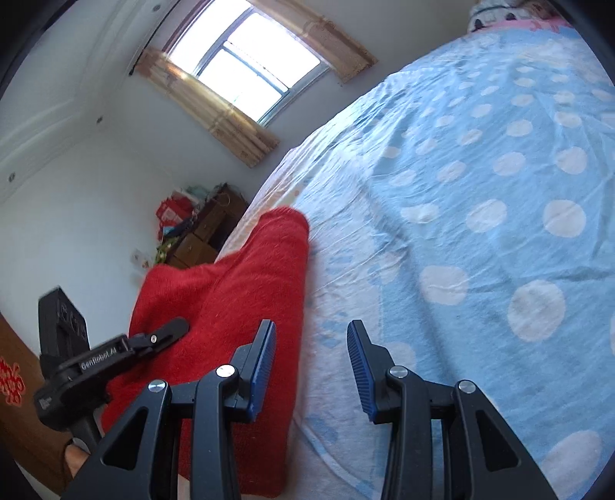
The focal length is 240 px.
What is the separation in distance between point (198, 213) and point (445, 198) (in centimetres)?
205.7

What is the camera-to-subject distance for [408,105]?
1.104 ft

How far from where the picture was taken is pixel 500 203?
10.6cm

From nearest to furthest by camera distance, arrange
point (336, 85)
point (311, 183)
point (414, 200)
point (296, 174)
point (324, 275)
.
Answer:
point (414, 200)
point (324, 275)
point (311, 183)
point (296, 174)
point (336, 85)

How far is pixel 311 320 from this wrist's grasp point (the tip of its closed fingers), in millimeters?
54

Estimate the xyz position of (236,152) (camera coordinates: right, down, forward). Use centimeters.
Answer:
(-68.7, -105.0, 196.8)

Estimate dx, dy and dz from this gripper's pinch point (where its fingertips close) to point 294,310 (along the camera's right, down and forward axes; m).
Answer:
(-0.012, -0.004, 0.036)

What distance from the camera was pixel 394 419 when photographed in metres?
0.062

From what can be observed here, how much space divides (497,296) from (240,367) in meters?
0.115

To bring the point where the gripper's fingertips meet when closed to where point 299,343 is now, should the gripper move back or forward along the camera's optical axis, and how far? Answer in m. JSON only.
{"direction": "forward", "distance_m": 0.022}

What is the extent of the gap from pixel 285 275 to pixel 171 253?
5.444ft

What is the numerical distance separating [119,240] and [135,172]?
0.908 m

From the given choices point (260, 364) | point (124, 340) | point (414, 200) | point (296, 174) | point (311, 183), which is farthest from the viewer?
point (296, 174)

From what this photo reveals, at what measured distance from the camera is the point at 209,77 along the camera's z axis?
5.183ft

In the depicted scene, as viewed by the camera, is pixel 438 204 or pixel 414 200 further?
pixel 414 200

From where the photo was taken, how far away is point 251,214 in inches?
26.47

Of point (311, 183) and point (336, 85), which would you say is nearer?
point (311, 183)

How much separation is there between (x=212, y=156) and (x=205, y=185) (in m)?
0.368

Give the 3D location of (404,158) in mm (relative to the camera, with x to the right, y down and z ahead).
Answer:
(105, -118, 228)

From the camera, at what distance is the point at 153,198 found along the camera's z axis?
207.7 centimetres

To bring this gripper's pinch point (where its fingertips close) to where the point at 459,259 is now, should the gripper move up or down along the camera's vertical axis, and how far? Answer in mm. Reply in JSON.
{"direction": "up", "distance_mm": 39}

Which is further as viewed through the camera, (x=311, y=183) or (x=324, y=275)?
(x=311, y=183)

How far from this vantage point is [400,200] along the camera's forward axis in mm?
186

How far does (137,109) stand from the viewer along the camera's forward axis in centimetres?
167.8

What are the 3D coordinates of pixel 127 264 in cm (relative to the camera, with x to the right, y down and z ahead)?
(-161.2, -0.1, 165.0)

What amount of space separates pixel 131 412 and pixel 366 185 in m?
0.268

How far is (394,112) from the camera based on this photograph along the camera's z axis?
358mm
